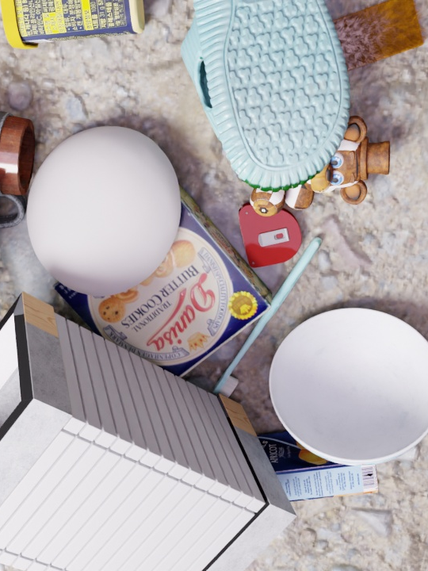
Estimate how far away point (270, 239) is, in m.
0.642
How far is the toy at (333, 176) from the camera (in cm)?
60.8
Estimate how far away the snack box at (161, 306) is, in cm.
66.6
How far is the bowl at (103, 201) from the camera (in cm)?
61.9
